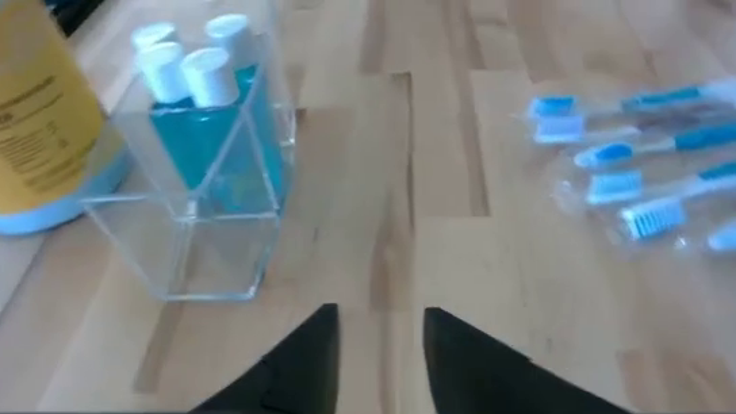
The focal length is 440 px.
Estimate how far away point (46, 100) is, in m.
0.24
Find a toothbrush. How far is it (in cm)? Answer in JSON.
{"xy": [606, 154], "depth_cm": 25.4}
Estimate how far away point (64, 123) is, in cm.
24.9
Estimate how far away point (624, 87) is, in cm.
31.1
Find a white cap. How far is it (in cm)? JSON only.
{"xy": [207, 69], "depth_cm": 19.5}
